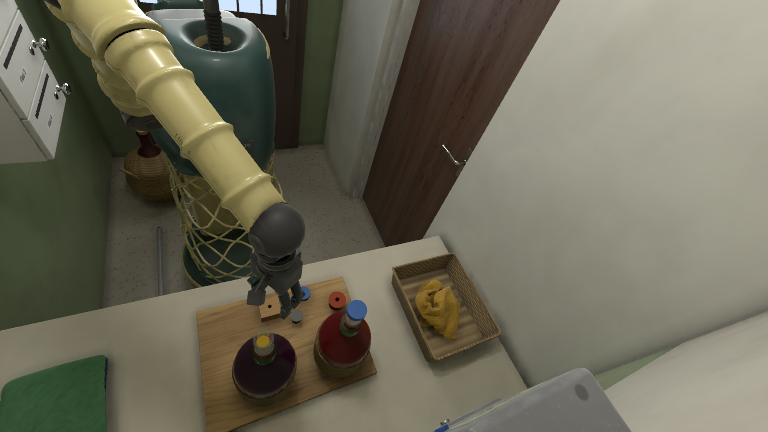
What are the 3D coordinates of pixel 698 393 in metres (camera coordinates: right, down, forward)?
(0.303, 0.171, 0.321)

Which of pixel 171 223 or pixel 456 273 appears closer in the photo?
pixel 456 273

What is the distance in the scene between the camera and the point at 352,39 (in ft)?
6.46

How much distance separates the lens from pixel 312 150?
273.3 cm

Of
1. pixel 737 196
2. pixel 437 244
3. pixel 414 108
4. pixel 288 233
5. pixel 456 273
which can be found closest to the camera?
pixel 288 233

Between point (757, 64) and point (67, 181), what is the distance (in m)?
2.25

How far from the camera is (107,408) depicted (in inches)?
31.96

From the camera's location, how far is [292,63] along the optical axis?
6.996 feet

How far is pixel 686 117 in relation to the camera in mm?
646

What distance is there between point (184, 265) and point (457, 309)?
1401 mm

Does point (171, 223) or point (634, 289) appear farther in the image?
point (171, 223)

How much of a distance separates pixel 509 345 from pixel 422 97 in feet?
3.80

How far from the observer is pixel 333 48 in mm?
2205

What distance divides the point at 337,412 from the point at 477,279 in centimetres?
67.6

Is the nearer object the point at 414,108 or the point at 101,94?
the point at 414,108

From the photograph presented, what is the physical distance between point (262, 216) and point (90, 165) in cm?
194.1

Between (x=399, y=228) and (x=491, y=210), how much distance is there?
948mm

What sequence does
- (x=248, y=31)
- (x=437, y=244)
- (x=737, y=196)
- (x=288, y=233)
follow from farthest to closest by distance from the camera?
(x=437, y=244), (x=248, y=31), (x=737, y=196), (x=288, y=233)

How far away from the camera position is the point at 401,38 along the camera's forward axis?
1.65m

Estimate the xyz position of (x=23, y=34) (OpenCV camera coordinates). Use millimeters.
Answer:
(-974, -490, 900)

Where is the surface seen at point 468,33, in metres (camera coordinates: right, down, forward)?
(0.326, -0.705, 1.287)

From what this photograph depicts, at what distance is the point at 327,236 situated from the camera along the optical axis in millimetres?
2236

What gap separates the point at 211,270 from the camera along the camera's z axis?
1.67 m
